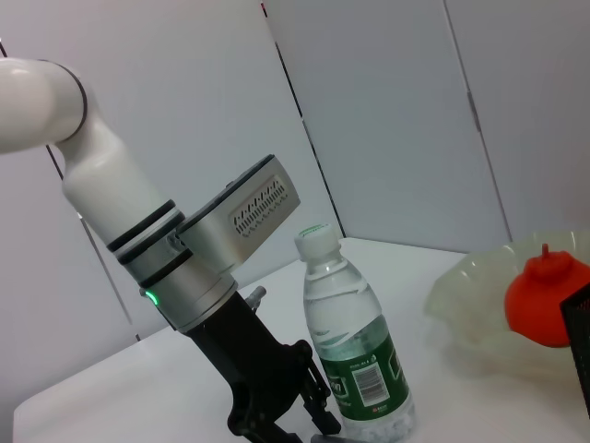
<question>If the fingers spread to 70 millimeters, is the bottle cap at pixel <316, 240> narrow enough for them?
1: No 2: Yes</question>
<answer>2: Yes</answer>
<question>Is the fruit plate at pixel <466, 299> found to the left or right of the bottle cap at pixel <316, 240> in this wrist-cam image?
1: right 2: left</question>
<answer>1: right</answer>
